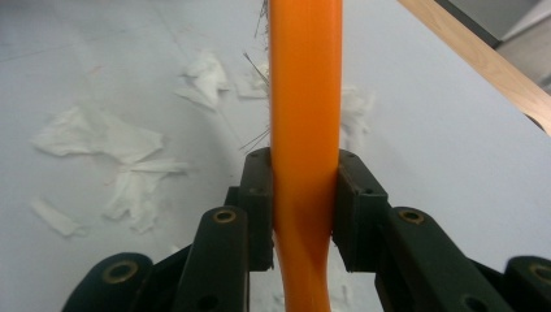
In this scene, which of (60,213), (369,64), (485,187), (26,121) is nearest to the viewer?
(60,213)

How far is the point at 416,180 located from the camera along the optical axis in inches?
9.89

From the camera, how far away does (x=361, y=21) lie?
34.7 cm

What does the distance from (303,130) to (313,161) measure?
0.034ft

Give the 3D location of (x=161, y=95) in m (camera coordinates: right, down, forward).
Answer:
(-0.102, -0.054, 0.255)

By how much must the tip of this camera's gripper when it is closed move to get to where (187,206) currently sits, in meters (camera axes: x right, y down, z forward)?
(-0.074, 0.031, 0.099)

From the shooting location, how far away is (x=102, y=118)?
23.5 centimetres

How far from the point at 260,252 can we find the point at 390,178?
199 millimetres

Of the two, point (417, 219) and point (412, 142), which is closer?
point (417, 219)

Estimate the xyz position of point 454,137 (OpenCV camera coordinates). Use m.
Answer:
(0.179, -0.018, 0.280)

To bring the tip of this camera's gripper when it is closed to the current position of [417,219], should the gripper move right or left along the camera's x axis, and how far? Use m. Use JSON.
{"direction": "right", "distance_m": 0.027}

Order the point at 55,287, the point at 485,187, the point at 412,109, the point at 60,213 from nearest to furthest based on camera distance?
the point at 55,287
the point at 60,213
the point at 485,187
the point at 412,109

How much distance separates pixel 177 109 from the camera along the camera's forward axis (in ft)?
0.821

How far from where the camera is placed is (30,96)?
0.770ft

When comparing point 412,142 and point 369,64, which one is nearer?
point 412,142

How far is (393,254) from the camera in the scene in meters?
0.066

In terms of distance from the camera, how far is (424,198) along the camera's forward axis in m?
0.243

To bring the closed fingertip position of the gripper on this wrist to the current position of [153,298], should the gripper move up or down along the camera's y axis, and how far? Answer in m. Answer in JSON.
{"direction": "down", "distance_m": 0.023}

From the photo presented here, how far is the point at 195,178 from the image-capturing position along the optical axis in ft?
0.729

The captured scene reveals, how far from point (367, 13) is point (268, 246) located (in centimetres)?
36.4

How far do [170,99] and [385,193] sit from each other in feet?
0.739

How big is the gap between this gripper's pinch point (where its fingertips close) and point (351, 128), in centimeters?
17.1

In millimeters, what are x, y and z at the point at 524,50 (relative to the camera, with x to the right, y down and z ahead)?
(1139, -483, 1283)

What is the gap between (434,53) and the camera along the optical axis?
336mm

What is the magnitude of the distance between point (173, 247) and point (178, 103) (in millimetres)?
126

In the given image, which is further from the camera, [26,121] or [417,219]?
[26,121]

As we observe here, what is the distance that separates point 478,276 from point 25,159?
27.6 centimetres
